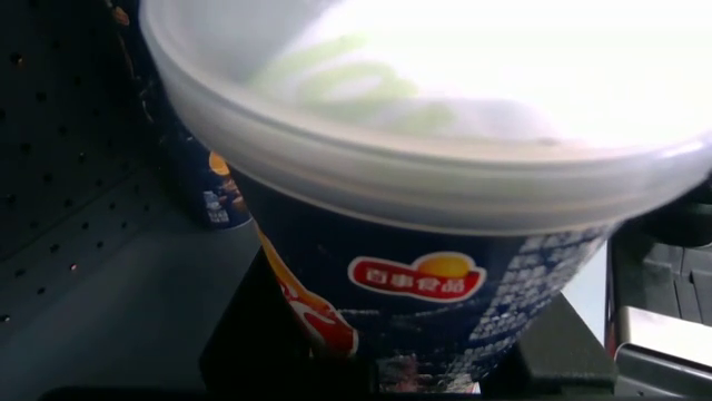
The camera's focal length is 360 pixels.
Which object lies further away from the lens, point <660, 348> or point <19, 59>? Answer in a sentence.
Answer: Measured from the camera, the farther of point <660, 348> and point <19, 59> is point <660, 348>.
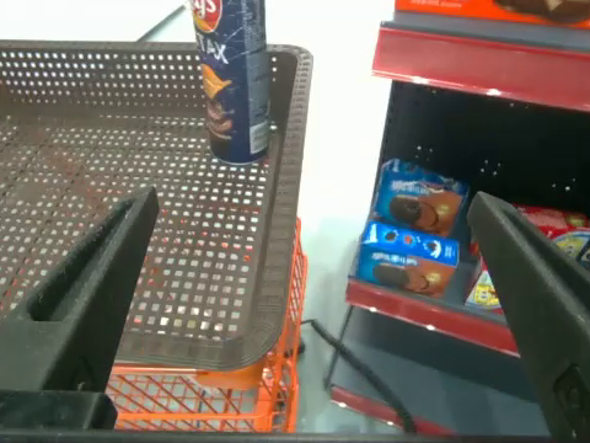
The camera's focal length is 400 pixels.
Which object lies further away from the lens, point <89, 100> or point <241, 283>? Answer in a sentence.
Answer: Measured from the camera, the farther of point <89, 100> and point <241, 283> is point <89, 100>.
